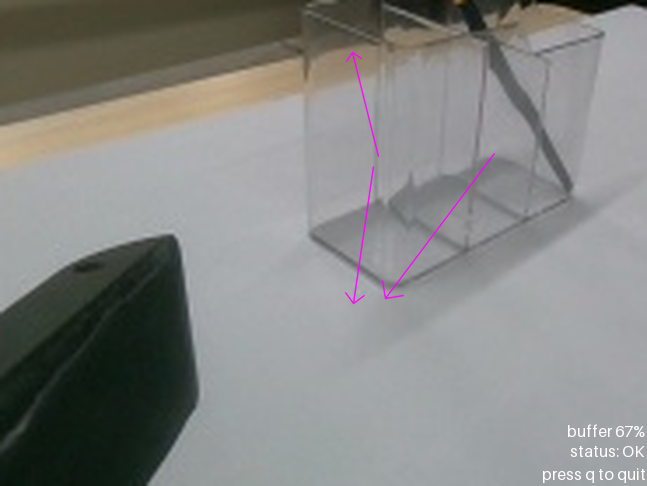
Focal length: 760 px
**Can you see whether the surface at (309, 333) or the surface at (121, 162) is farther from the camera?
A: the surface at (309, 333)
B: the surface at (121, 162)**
B

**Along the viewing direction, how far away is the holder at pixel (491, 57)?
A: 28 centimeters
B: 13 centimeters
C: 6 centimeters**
A

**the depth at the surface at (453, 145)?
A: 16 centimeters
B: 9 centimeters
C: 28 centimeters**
C

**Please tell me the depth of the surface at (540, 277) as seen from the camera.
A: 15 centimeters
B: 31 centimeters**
B

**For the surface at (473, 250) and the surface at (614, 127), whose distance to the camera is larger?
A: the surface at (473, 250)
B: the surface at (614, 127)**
B

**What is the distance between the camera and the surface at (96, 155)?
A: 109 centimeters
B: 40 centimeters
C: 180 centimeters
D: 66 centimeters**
B

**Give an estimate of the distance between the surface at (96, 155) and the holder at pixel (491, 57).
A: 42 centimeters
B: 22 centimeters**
B

